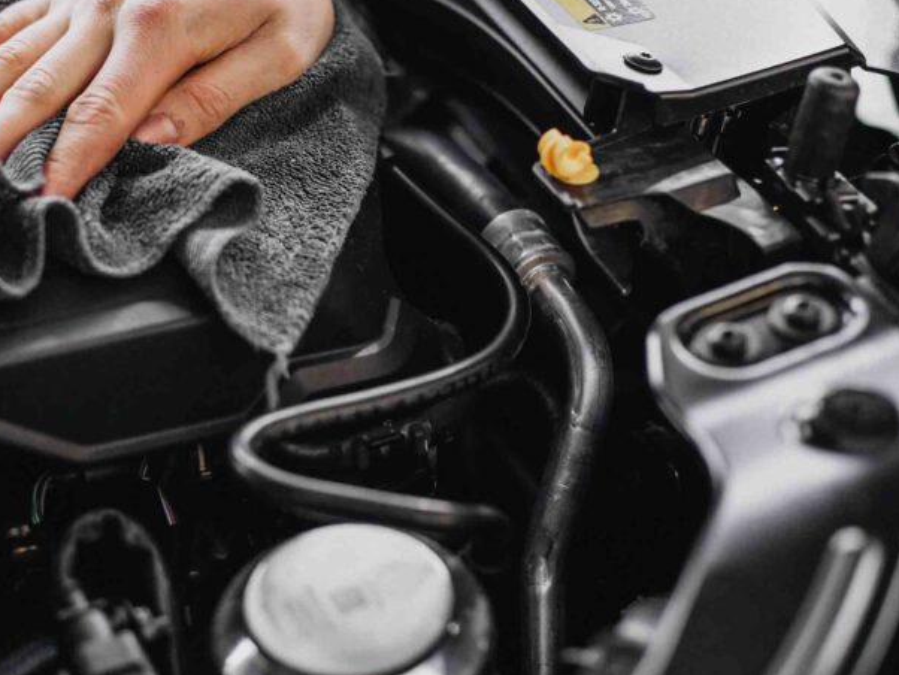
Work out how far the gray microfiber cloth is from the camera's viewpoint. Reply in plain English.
The depth of the gray microfiber cloth is 99.2 centimeters.
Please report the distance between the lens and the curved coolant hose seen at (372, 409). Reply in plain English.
From the lens, the curved coolant hose seen at (372, 409) is about 95.6 centimeters away.
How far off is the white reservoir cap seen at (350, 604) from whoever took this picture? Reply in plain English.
The range from the camera to the white reservoir cap seen at (350, 604) is 85.4 centimeters.
